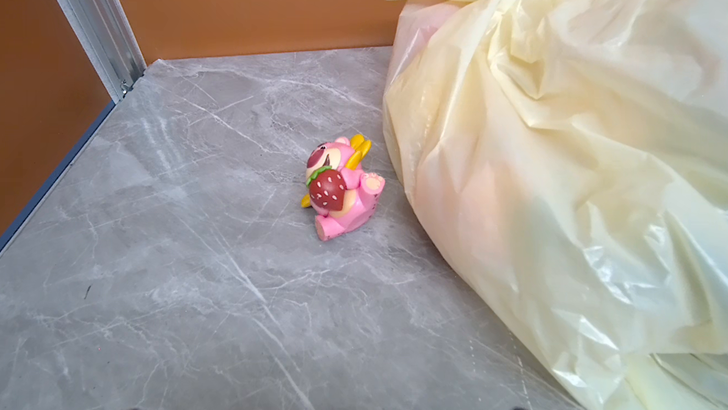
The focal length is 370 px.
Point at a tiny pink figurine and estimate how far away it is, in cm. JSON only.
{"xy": [345, 190], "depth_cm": 20.3}
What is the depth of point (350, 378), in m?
0.17
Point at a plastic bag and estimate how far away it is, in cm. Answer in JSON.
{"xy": [627, 105], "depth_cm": 12.8}
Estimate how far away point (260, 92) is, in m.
0.35
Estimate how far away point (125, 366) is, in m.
0.19
